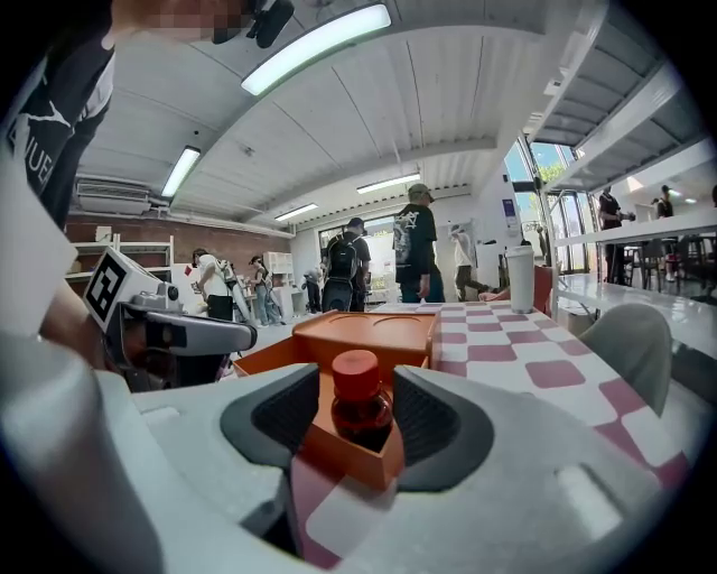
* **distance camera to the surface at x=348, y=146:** 218 cm.
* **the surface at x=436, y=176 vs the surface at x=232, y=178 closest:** The surface at x=232, y=178.
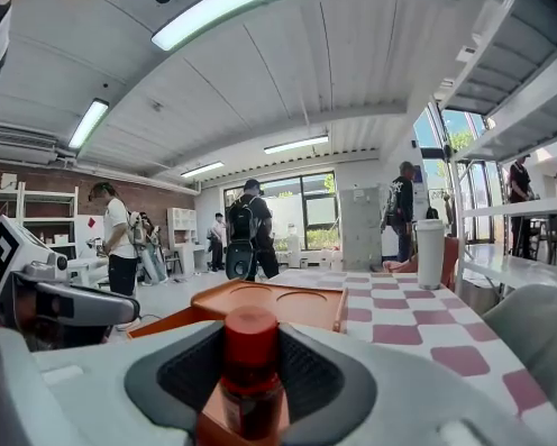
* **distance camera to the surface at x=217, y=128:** 280 cm.
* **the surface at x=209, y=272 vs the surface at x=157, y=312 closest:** The surface at x=157, y=312.
